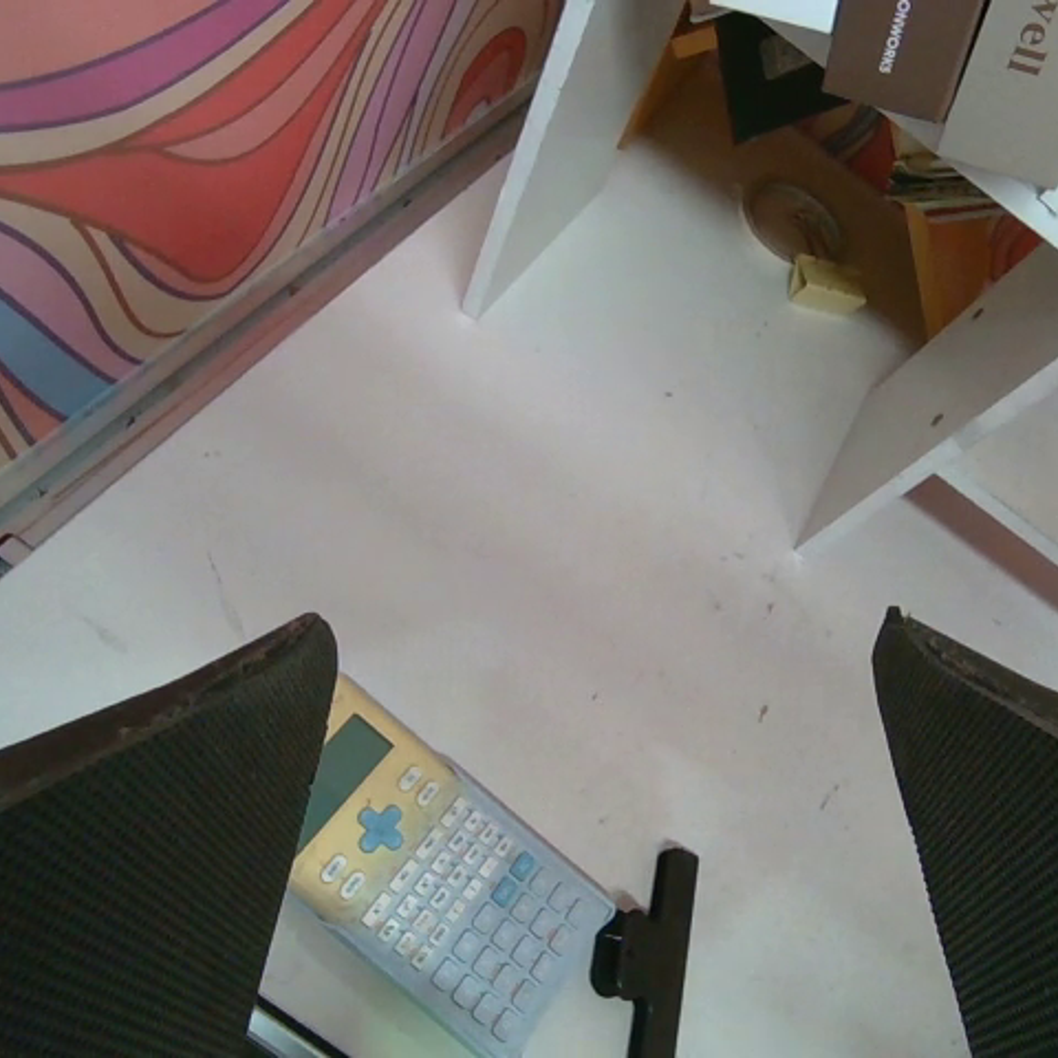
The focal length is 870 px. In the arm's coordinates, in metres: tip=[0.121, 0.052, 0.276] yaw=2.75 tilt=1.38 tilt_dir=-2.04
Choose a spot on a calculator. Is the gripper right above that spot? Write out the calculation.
Calculator: pixel (419, 869)
Going straight down, the gripper lands at: (383, 837)
Offset right in the image: about 0.016 m
Offset up in the image: about -0.012 m
Image right, in the arm's axes = (cos(yaw), sin(yaw)) = (cos(2.75), sin(2.75)) = (-0.924, 0.382)
Image up, in the arm's axes = (-sin(yaw), cos(yaw)) = (-0.382, -0.924)
Move = offset right * image right + offset up * image up = 0.016 * (-0.924, 0.382) + (-0.012) * (-0.382, -0.924) = (-0.010, 0.017) m
Goal = tip + move = (0.121, 0.052) + (-0.010, 0.017) = (0.111, 0.069) m
Length of the move = sqrt((-0.010)^2 + 0.017^2) = 0.01972 m
Lined up (within 0.02 m)? 0.01972 < 0.02, so yes
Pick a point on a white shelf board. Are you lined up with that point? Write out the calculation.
White shelf board: pixel (1056, 474)
Going straight down, the gripper lands at: (383, 837)
Offset right in the image: about 0.308 m
Offset up in the image: about 0.180 m
Image right, in the arm's axes = (cos(yaw), sin(yaw)) = (cos(2.75), sin(2.75)) = (-0.924, 0.382)
Image up, in the arm's axes = (-sin(yaw), cos(yaw)) = (-0.382, -0.924)
Move = offset right * image right + offset up * image up = 0.308 * (-0.924, 0.382) + 0.180 * (-0.382, -0.924) = (-0.353, -0.049) m
Goal = tip + move = (0.121, 0.052) + (-0.353, -0.049) = (-0.232, 0.003) m
Length of the move = sqrt((-0.353)^2 + (-0.049)^2) = 0.356 m
Lined up (within 0.02 m)? 0.356 >= 0.02, so no
